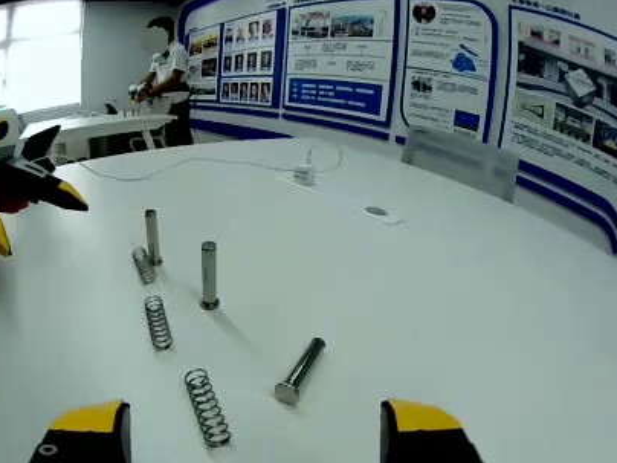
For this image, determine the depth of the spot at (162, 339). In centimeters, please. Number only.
21.1
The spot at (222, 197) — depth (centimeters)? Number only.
51.5
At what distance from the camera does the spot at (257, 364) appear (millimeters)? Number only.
208
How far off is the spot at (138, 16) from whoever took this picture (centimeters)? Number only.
345.2
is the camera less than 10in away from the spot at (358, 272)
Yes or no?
No.
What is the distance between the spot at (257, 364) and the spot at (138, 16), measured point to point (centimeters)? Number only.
517.5
